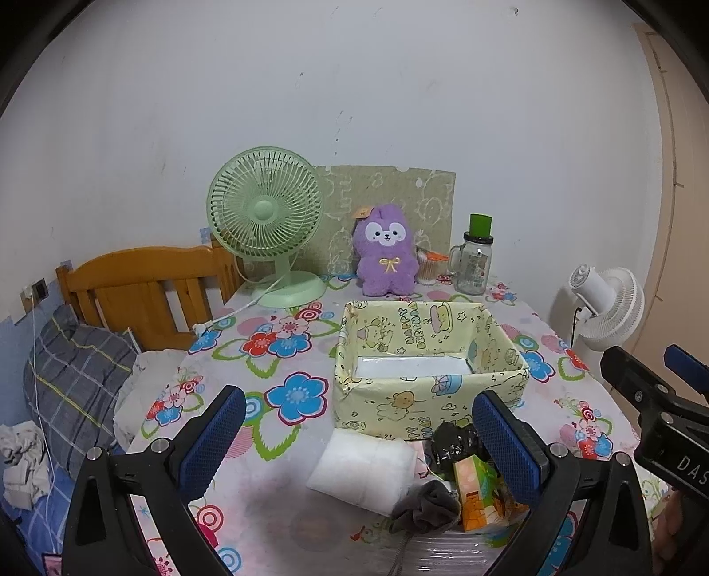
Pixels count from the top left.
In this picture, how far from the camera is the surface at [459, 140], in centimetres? about 58.9 cm
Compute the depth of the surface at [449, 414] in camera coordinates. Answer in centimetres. about 24.0 cm
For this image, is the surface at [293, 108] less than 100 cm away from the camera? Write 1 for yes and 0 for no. 1
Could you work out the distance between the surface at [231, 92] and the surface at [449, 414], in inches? about 31.7 in
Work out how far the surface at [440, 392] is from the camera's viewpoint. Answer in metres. about 0.225 m
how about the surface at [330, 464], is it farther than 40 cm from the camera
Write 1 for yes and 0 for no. 0
